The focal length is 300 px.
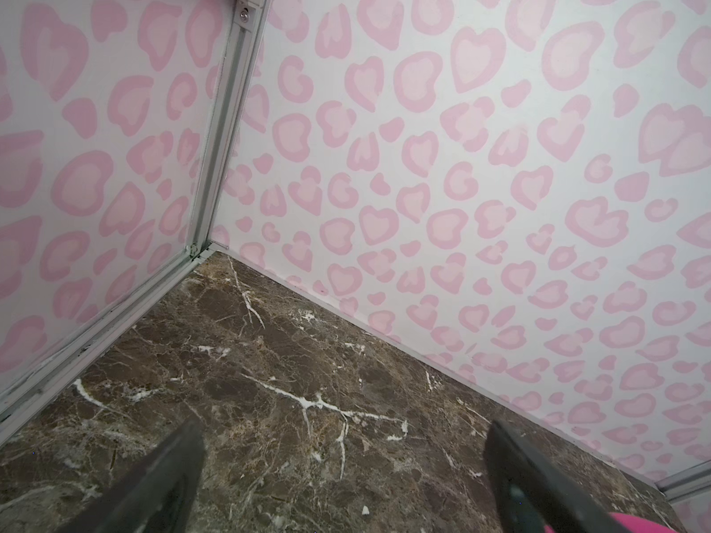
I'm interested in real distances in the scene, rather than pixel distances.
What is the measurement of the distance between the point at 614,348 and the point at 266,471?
0.659 m

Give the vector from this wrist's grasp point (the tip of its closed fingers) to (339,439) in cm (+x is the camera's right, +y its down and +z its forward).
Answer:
(-1.8, 17.7, 32.5)

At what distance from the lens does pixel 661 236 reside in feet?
1.634

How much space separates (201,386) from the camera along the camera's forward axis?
377 mm

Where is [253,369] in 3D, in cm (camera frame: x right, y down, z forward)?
(-15.0, 14.1, 42.9)

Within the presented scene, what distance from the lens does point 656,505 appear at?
2.195ft

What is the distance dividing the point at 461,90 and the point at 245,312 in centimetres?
46.1

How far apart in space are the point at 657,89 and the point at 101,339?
0.782 meters

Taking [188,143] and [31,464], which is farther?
[188,143]

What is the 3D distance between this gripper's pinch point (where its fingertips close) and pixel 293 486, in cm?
32.9

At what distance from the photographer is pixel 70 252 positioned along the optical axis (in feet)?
1.064

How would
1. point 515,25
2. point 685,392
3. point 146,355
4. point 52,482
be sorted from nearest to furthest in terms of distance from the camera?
point 52,482
point 146,355
point 515,25
point 685,392

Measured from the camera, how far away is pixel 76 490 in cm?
26.0

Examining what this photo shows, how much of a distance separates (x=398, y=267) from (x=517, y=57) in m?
0.341

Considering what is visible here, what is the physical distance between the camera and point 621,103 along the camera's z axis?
426 millimetres

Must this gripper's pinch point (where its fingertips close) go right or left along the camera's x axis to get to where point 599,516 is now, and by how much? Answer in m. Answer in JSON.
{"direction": "right", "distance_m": 0.054}

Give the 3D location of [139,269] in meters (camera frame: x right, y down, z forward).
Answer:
(-0.351, 0.005, 0.467)

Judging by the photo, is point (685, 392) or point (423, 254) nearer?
point (423, 254)

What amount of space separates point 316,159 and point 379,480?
1.518 feet

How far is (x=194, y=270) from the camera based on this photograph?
0.514 m

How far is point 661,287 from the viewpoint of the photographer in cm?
53.5

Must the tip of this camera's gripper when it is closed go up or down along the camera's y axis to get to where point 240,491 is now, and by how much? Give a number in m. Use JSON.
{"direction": "down", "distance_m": 0.181}

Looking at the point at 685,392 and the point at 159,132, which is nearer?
the point at 159,132

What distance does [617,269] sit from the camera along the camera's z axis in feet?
1.743

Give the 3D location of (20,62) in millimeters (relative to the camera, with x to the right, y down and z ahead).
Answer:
(-245, -139, 204)

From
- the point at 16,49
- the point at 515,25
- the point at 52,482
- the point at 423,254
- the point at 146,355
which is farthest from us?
the point at 423,254

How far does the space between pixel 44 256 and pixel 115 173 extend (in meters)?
0.109
